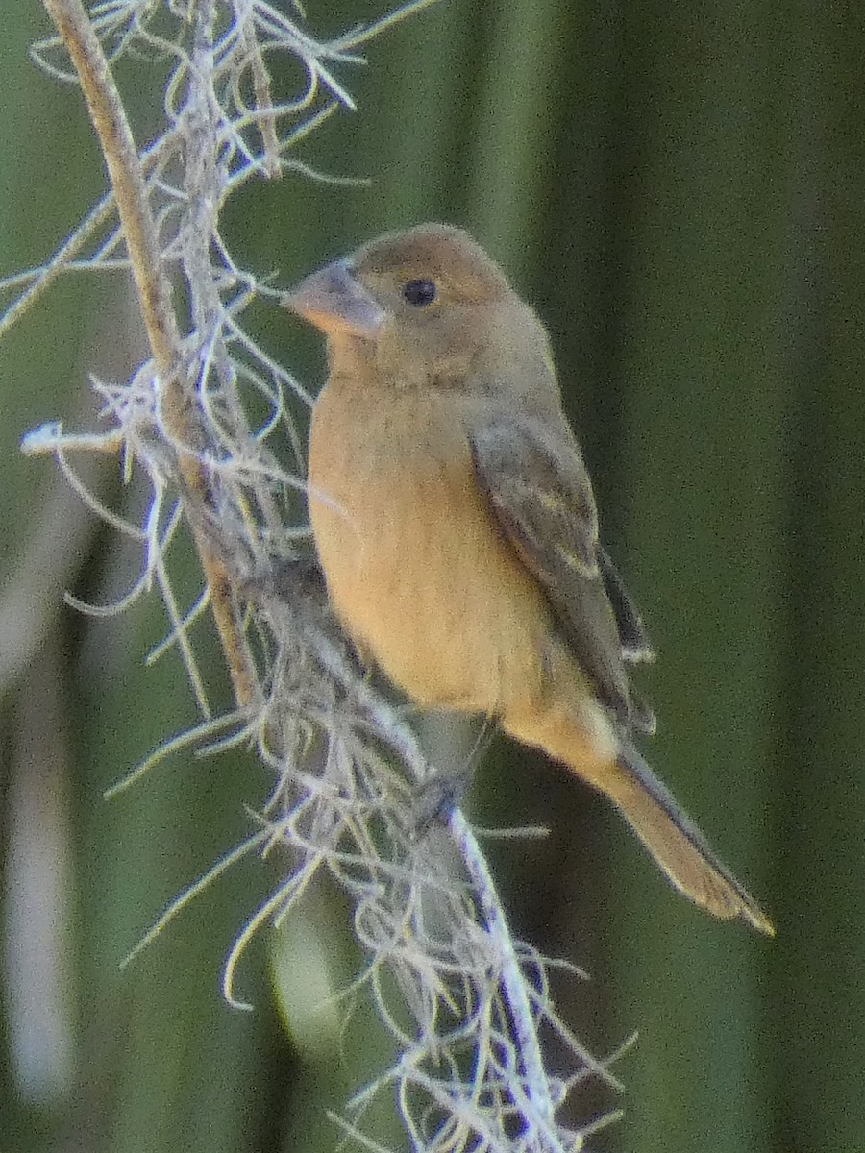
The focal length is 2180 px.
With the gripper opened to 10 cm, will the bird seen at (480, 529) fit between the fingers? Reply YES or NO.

YES.

